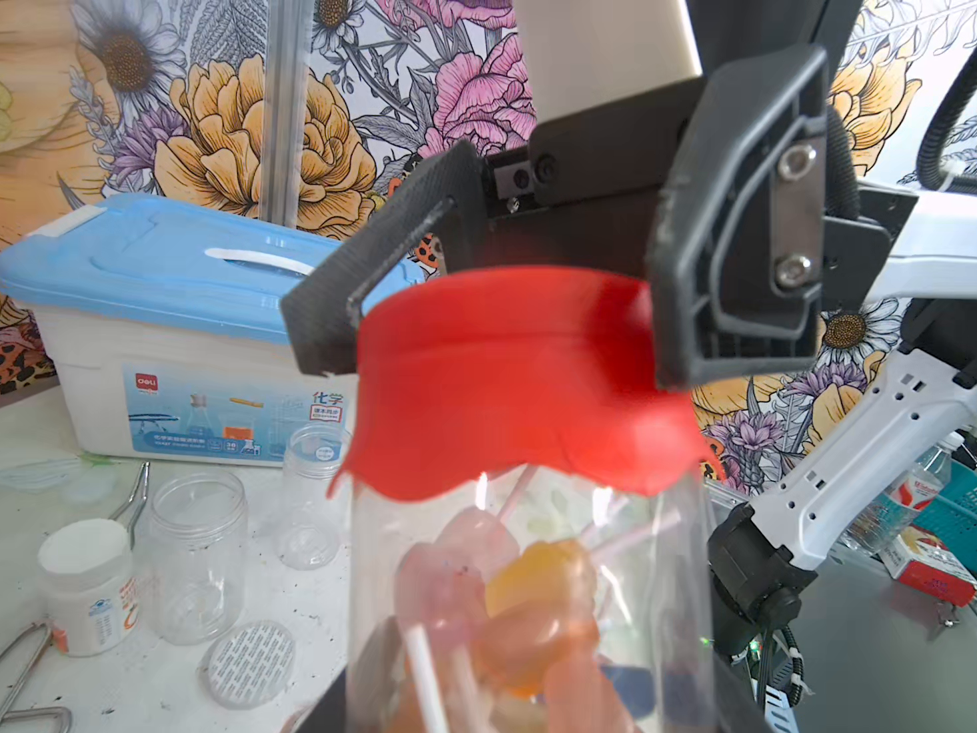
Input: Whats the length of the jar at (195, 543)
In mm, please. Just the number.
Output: 127
